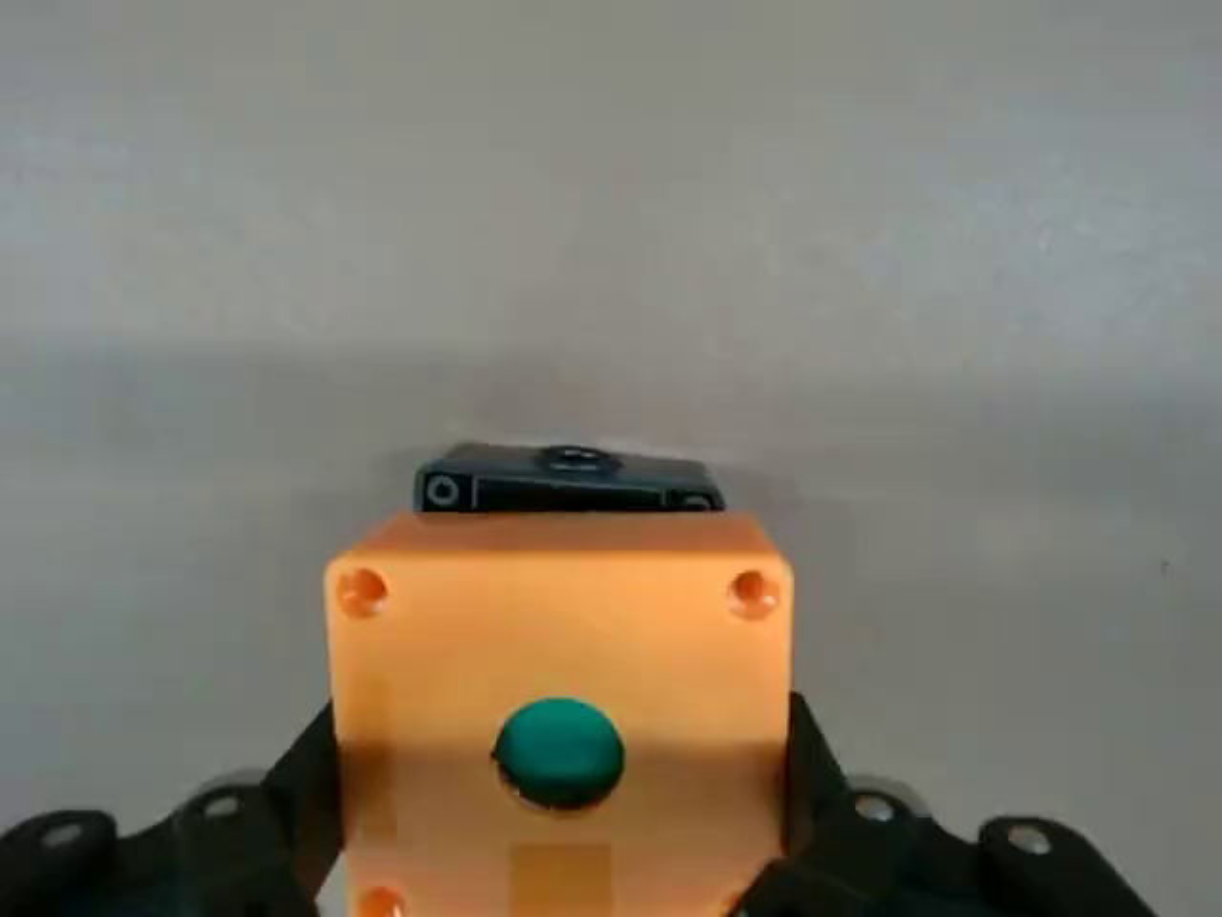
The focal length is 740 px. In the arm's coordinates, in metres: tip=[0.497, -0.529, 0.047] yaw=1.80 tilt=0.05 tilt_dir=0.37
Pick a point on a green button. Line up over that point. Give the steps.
Green button: pixel (560, 747)
Going straight down, the gripper lands at: (575, 709)
Error right in the picture: about -0.001 m
Error up in the picture: about 0.008 m, after correcting for the viewing angle (in raw pixels, the point is below the landing spot)
Picture right, in the arm's axes = (cos(yaw), sin(yaw)) = (cos(1.80), sin(1.80)) = (-0.227, 0.974)
Picture up, in the arm's axes = (-sin(yaw), cos(yaw)) = (-0.974, -0.227)
Move = error right * picture right + error up * picture up = -0.001 * (-0.227, 0.974) + 0.008 * (-0.974, -0.227) = (-0.008, -0.003) m
New position = tip + move = (0.497, -0.529) + (-0.008, -0.003) = (0.489, -0.532) m
Length of the move = sqrt((-0.008)^2 + (-0.003)^2) = 0.009 m
Already lined up (within 0.02 m)? 0.009 < 0.02, so yes
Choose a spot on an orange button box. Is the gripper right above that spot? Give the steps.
Orange button box: pixel (560, 650)
Going straight down, the gripper lands at: (575, 709)
Error right in the picture: about 0.000 m
Error up in the picture: about 0.026 m
Picture right, in the arm's axes = (cos(yaw), sin(yaw)) = (cos(1.80), sin(1.80)) = (-0.227, 0.974)
Picture up, in the arm's axes = (-sin(yaw), cos(yaw)) = (-0.974, -0.227)
Move = error right * picture right + error up * picture up = 0.000 * (-0.227, 0.974) + 0.026 * (-0.974, -0.227) = (-0.025, -0.006) m
New position = tip + move = (0.497, -0.529) + (-0.025, -0.006) = (0.472, -0.535) m
Length of the move = sqrt((-0.025)^2 + (-0.006)^2) = 0.026 m
Lined up (within 0.02 m)? 0.026 >= 0.02, so no
